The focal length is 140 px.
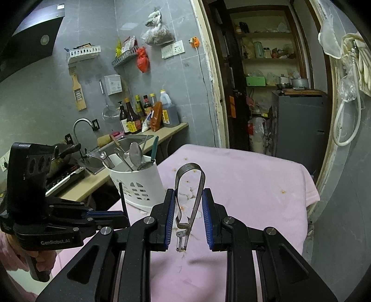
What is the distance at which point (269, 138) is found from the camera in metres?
1.503

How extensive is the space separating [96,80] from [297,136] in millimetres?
1584

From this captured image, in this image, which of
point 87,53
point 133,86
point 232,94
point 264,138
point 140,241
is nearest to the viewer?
point 140,241

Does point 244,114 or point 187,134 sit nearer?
point 187,134

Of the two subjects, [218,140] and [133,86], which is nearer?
[218,140]

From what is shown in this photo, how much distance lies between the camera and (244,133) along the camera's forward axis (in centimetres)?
149.2

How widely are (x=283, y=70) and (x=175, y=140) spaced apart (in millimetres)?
1699

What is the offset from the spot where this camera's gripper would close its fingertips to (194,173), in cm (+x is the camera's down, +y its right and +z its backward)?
(1.3, 2.3, -29.8)

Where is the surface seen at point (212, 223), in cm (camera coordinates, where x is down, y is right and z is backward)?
(4.0, 1.6, -7.9)

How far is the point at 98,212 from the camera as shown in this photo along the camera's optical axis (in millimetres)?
145

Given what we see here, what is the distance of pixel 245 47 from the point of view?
4.348 feet

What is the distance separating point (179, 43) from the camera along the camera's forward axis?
643 millimetres

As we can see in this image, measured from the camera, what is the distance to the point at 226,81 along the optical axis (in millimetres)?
771

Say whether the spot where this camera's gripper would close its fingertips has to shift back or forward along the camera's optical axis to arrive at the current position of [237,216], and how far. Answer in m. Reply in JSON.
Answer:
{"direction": "forward", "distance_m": 0.138}

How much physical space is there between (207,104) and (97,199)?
34.05 inches

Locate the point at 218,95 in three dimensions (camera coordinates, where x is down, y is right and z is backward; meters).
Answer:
(-0.342, 0.181, -0.735)

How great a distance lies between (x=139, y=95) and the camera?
40.37 inches

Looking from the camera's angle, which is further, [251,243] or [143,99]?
[143,99]

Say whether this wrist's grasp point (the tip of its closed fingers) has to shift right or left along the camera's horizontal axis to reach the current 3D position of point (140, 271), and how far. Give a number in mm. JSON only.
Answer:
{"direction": "left", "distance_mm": 21}

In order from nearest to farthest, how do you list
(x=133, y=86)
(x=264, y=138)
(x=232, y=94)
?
(x=133, y=86), (x=232, y=94), (x=264, y=138)

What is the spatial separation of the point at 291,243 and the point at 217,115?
0.743 m

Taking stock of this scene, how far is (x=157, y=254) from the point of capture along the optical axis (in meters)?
0.224

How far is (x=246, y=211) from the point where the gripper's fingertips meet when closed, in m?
0.207

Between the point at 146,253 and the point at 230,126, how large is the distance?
90.7cm

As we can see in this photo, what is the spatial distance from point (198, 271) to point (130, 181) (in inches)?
8.81

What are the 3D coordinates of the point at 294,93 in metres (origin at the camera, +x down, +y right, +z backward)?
(-0.458, 0.787, -0.741)

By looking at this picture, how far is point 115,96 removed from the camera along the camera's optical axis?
0.958 metres
